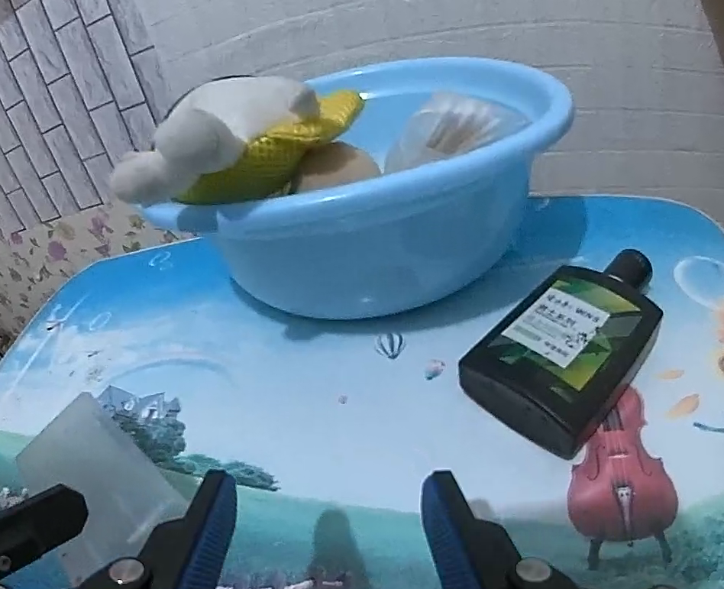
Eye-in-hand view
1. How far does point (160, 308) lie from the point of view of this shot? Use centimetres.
32 cm
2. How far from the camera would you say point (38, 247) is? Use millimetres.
999 mm
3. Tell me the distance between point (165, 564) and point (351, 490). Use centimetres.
11 cm
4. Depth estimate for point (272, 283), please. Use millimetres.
230 mm
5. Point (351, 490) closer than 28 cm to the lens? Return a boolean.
true
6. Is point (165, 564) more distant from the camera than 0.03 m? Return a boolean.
true
